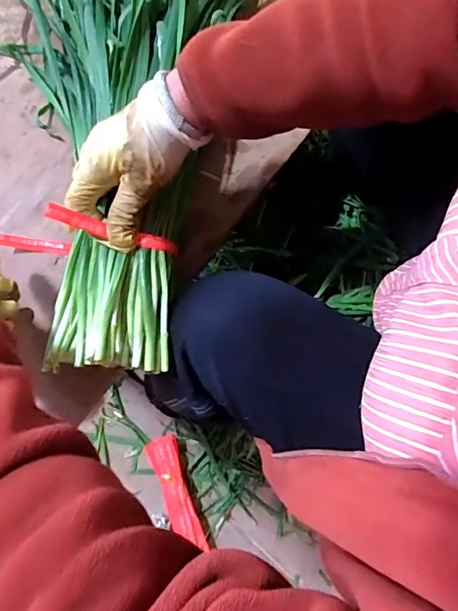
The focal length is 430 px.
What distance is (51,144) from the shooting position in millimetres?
426

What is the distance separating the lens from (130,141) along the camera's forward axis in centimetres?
28.2

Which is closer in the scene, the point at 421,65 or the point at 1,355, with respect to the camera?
the point at 421,65

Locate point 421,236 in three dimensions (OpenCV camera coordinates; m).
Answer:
(0.244, -0.089, 0.550)

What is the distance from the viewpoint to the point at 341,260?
569 millimetres

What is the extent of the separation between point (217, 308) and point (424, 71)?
8.12 inches

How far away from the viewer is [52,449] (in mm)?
250

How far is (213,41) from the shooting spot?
0.263 m

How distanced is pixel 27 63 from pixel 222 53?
0.910 ft

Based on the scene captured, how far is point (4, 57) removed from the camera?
430 mm

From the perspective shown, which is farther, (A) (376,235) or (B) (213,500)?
(B) (213,500)

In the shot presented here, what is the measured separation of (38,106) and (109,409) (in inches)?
19.64

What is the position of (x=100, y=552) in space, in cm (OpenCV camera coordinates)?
(-6.0, 11.4, 20.9)

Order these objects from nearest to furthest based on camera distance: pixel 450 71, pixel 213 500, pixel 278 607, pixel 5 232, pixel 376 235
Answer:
1. pixel 278 607
2. pixel 450 71
3. pixel 5 232
4. pixel 376 235
5. pixel 213 500

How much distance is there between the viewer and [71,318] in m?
0.356

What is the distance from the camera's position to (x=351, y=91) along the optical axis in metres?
0.265

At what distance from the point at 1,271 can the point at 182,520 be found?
511 millimetres

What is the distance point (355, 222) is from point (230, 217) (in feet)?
0.765

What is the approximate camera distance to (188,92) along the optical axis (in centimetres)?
26.8

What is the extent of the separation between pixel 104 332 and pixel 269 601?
0.205m

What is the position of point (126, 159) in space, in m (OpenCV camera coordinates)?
(-0.071, -0.101, 0.287)

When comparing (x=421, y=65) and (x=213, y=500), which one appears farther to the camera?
(x=213, y=500)

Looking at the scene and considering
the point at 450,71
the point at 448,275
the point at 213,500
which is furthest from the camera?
the point at 213,500
